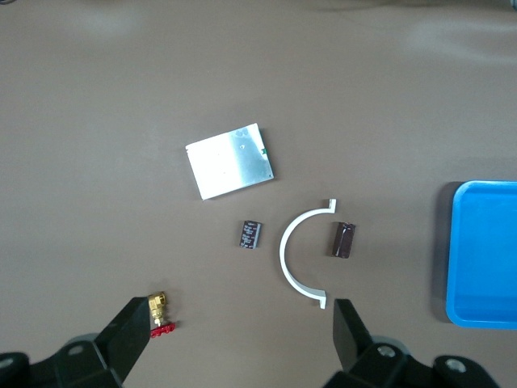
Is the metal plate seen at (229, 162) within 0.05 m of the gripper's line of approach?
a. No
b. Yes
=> a
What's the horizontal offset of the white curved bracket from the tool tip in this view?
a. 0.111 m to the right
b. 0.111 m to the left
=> a
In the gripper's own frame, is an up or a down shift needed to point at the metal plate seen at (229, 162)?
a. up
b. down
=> a
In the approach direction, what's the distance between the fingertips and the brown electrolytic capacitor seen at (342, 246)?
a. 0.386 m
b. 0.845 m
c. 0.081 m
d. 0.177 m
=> a
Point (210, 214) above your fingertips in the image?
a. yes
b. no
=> a
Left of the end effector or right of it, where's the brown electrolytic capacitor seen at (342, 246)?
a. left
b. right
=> b
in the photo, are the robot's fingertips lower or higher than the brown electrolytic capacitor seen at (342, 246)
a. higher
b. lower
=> b
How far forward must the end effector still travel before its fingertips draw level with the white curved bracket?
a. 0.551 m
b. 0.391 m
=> b
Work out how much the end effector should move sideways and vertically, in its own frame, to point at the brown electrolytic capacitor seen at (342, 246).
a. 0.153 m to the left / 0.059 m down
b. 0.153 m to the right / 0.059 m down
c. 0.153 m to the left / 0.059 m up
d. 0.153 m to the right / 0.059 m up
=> b
